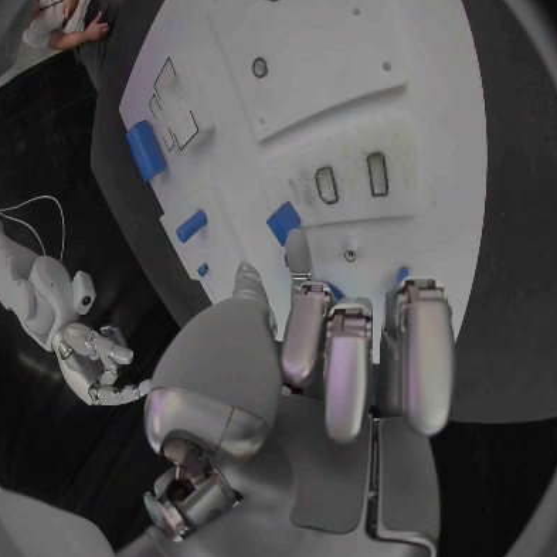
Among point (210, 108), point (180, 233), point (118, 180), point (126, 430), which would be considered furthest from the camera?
point (126, 430)

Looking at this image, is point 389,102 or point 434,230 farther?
point 434,230

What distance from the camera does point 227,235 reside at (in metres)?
0.215

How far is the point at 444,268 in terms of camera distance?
0.394 ft

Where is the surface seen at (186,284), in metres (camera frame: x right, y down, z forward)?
(-0.201, 0.010, 0.394)

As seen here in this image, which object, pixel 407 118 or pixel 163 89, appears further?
pixel 163 89

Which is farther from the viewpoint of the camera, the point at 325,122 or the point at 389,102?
the point at 325,122

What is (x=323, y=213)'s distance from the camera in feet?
0.482

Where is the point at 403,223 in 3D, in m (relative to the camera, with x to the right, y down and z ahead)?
(0.092, -0.033, 0.124)

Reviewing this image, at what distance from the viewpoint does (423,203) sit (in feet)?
0.357

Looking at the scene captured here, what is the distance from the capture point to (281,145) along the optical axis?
0.457 feet

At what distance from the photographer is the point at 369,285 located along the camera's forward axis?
0.169 meters

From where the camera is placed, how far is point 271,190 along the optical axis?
6.23 inches

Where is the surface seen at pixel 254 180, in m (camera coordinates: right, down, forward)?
(-0.022, -0.072, 0.170)

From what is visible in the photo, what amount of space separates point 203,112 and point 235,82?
0.129ft

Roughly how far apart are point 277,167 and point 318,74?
6.5cm

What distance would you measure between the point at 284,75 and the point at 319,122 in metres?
0.035

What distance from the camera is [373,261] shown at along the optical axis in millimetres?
155

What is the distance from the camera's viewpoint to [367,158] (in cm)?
10.8

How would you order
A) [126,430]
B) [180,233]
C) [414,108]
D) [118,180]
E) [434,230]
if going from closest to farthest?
[414,108]
[434,230]
[180,233]
[118,180]
[126,430]

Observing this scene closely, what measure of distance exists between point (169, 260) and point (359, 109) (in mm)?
401

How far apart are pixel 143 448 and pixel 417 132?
5.432 ft

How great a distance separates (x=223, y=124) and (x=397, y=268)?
181 millimetres
